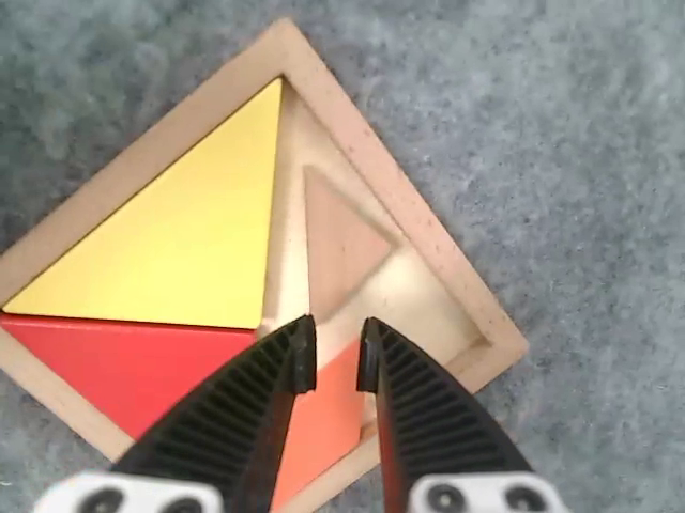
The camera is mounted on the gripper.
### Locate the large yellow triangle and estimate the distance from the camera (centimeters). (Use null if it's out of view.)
(182, 246), 14 cm

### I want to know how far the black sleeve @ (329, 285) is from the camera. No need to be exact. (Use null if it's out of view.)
null

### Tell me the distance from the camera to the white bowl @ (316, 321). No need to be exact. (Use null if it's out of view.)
null

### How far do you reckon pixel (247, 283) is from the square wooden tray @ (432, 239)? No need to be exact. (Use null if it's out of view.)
6 cm

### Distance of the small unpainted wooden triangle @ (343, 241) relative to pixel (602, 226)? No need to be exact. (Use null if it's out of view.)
9 cm

